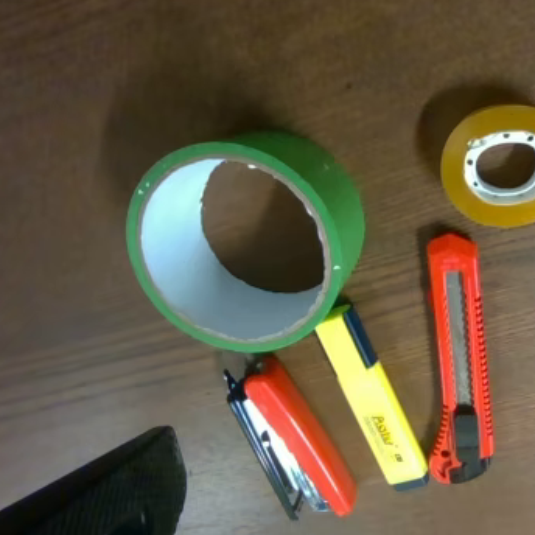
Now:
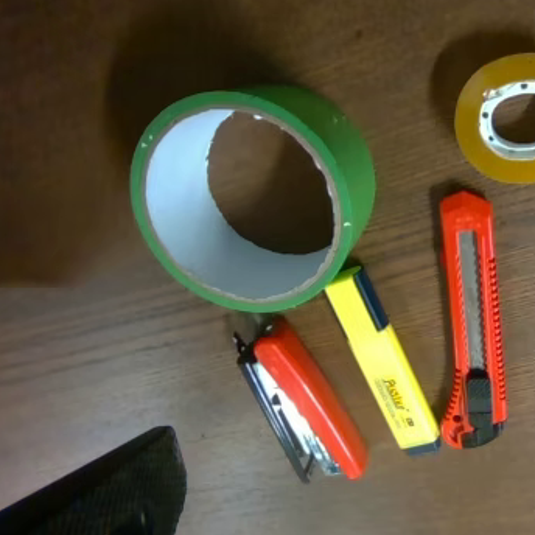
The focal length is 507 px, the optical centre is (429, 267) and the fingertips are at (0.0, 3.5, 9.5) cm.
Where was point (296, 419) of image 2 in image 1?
[285, 455]
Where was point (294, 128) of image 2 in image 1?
[287, 177]
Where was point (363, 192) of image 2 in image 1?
[352, 236]
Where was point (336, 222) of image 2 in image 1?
[326, 266]
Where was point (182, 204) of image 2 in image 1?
[177, 247]
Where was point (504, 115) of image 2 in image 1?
[488, 162]
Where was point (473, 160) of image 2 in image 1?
[458, 205]
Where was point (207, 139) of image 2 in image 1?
[202, 182]
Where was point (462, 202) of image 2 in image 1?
[448, 244]
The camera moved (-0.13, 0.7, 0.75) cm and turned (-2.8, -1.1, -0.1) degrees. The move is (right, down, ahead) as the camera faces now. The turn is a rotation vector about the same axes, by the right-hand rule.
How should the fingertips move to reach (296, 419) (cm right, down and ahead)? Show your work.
In image 1: (285, 455)
Lens distortion: small
With the camera's turn undone = (285, 455) rotated by (2.8, 1.1, 0.1) degrees = (297, 426)
Parallax in y = 426 − 419 = 7 px, too small to triangulate
Depth ≈ 27.7 cm
Right of the camera = (x − centre x) × depth ÷ focal length = (296 − 429) × 27.7 ÷ 507 = -7.3 cm
Down from the camera = (y − centre y) × depth ÷ focal length = (419 − 267) × 27.7 ÷ 507 = 8.3 cm
Offset = (right, down, depth) − fingertips = (-7.3, 8.3, 27.7) − (0.0, 3.5, 9.5) = (-7.3, 4.8, 18.2) cm
Between the fingers? no
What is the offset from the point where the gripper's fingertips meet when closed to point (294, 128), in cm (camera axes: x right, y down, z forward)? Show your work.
In image 1: (287, 177)
Lens distortion: small
With the camera's turn undone = (287, 177) rotated by (2.8, 1.1, 0.1) degrees = (296, 151)
Parallax in y = 151 − 128 = 23 px
Pixels from centre = 151 − 267 = -116 px
Depth = (focal length × move down − pixels from centre × move ahead) ÷ parallax = (507 × 0.7 − (-116) × 0.75) ÷ 23 = (354.9 − (-87)) ÷ 23 = 441.9 ÷ 23 = 19.2 cm
Right of the camera = (x − centre x) × depth ÷ focal length = (294 − 429) × 19.2 ÷ 507 = -5.1 cm
Down from the camera = (y − centre y) × depth ÷ focal length = (128 − 267) × 19.2 ÷ 507 = -5.3 cm
Offset = (right, down, depth) − fingertips = (-5.1, -5.3, 19.2) − (0.0, 3.5, 9.5) = (-5.1, -8.8, 9.7) cm
Between the fingers? no
